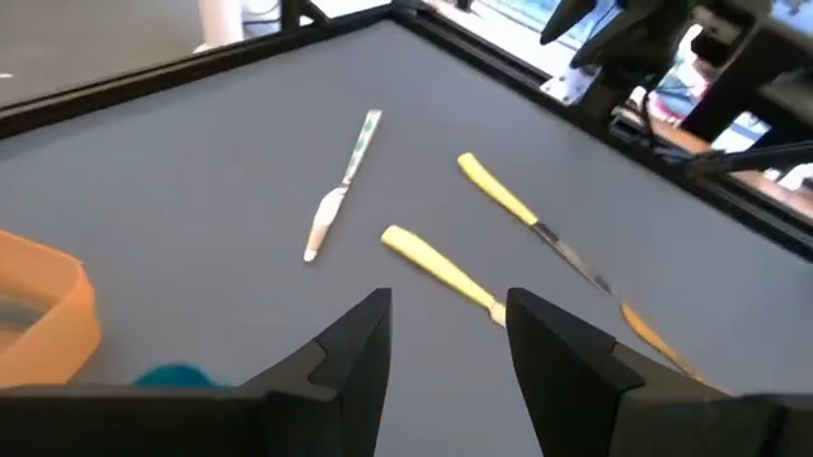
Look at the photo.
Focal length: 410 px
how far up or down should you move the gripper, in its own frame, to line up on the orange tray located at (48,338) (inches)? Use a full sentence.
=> The up/down offset of the orange tray located at (48,338) from the tool axis, in the gripper's own frame, is 2.6 inches down.
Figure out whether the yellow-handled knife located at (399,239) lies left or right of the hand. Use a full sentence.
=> Measured against the claw, the yellow-handled knife located at (399,239) lies left.
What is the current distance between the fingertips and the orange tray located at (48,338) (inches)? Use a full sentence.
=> The separation between the fingertips and the orange tray located at (48,338) measures 8.7 inches.
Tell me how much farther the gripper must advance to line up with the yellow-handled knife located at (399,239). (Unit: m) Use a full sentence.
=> The forward distance from the fingertips along the tool axis to the yellow-handled knife located at (399,239) is 0.241 meters.
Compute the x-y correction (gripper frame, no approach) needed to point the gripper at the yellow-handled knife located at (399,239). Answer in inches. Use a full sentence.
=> The alignment correction needed for the yellow-handled knife located at (399,239) in the gripper frame is 0.8 inches left and 2.9 inches down.
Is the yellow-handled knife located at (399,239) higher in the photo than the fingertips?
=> Yes.
